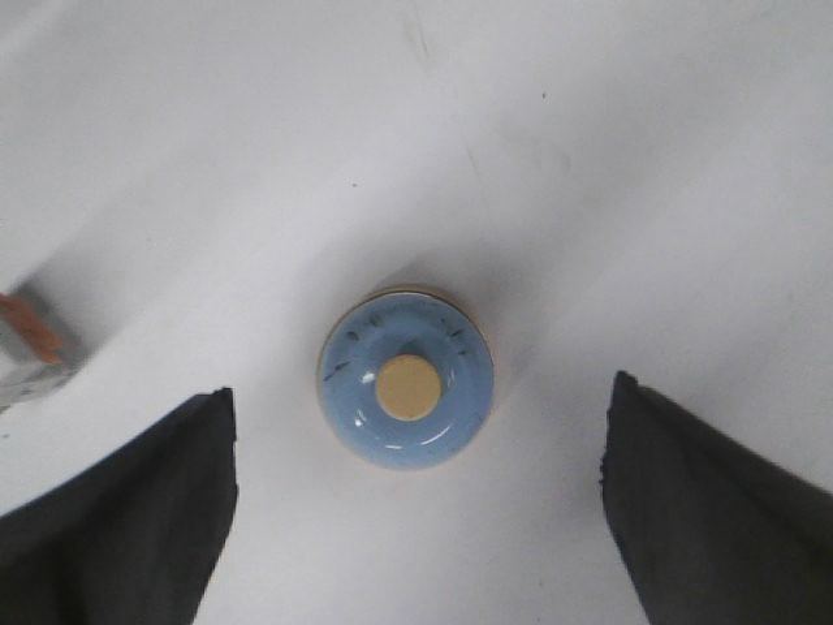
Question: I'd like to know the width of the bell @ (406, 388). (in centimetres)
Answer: 5.5 cm

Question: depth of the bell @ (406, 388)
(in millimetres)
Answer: 191 mm

